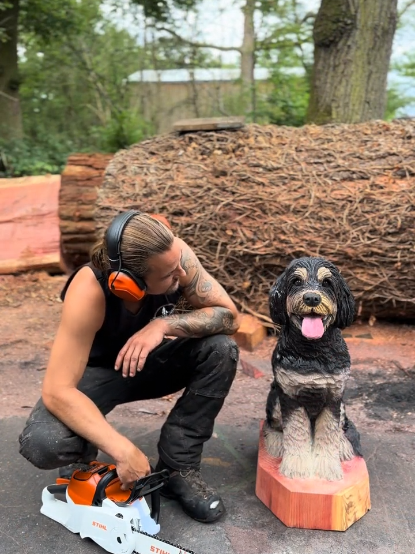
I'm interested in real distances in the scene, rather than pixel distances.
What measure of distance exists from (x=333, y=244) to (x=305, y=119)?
335 cm

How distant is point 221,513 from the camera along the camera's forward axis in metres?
2.06

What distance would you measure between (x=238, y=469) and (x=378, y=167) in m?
2.86

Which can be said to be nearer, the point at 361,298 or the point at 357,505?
the point at 357,505

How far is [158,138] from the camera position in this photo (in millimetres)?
5270

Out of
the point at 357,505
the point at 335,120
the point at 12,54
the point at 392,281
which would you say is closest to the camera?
the point at 357,505

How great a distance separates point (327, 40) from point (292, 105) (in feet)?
5.53

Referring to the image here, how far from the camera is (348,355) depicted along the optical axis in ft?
6.73

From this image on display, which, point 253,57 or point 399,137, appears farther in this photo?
point 253,57

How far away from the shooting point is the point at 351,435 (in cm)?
219

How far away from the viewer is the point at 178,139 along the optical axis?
5.09m

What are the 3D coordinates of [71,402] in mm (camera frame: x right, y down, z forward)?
(-485, 448, 1802)

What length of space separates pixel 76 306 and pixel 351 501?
4.24 feet

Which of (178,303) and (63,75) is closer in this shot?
(178,303)

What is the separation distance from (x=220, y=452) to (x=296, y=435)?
668mm

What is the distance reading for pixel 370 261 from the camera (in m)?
3.85

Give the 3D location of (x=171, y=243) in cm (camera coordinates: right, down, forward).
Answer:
(-13, -12, 184)

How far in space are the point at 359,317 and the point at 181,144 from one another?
2399 mm

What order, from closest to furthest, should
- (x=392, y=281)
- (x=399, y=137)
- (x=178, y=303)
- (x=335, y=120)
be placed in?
(x=178, y=303) < (x=392, y=281) < (x=399, y=137) < (x=335, y=120)

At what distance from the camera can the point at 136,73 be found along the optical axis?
41.5 feet

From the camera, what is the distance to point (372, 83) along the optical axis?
5.89 metres

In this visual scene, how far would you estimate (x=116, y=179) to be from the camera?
183 inches

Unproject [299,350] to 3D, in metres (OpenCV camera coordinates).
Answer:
(0.36, 0.29, 1.98)
